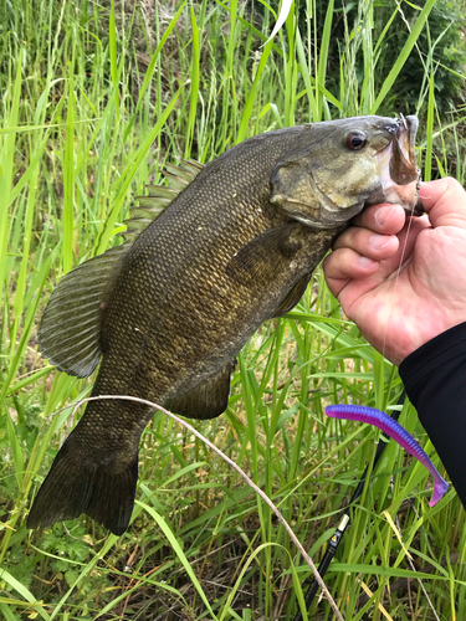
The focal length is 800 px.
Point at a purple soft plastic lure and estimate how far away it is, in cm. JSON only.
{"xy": [395, 435], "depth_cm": 54.7}
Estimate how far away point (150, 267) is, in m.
0.596
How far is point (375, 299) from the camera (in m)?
0.675
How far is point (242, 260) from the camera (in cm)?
58.7
